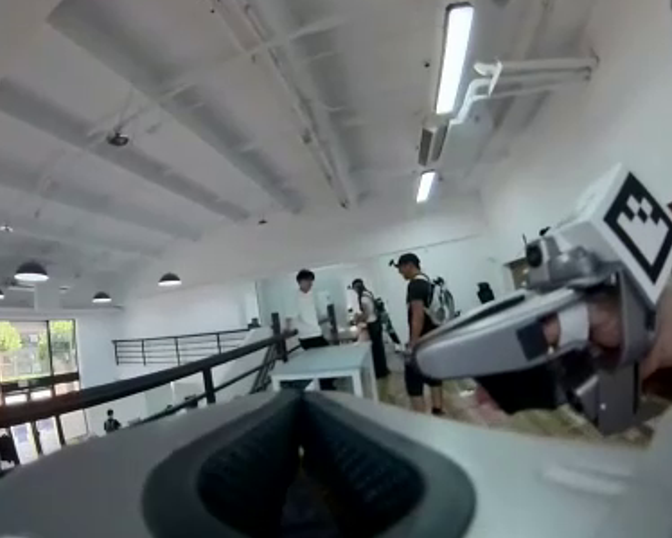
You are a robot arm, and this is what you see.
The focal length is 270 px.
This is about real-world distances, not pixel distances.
The direct distance between point (114, 357) and point (112, 35) works out to 8.4 m.
The distance between the camera and point (112, 35) comes out to 1.3 m.
Comparing how far point (496, 211) and point (114, 357) are from the camera, the farther is point (114, 357).
